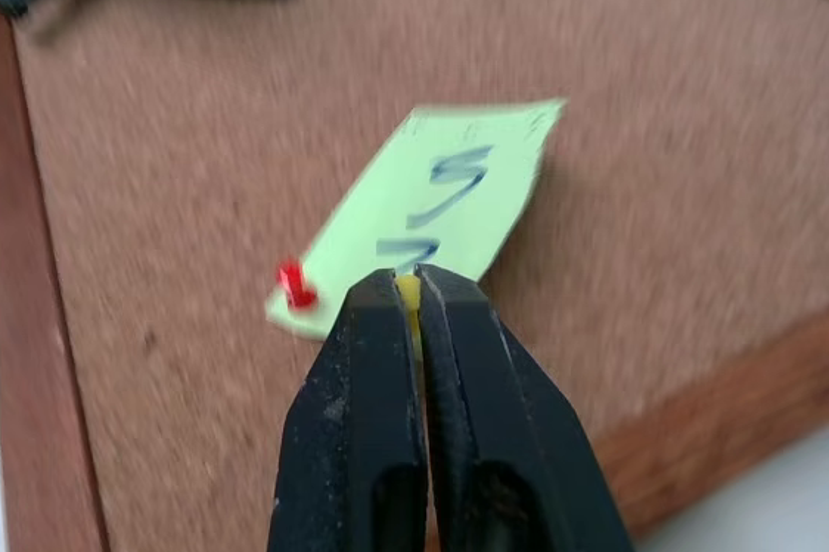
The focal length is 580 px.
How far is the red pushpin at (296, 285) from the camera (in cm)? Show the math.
Actual span ≈ 1.2 cm
Edge pixels: (287, 261), (306, 308)
Span in pixels = √((306 − 287)² + (308 − 261)²) = 51 px
Depth = focal length × actual span / span in pixels = 580 × 1.2 / 51 = 13.6 cm
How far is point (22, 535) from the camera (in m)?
0.115
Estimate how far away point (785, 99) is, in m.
0.168
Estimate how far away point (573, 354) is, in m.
0.128
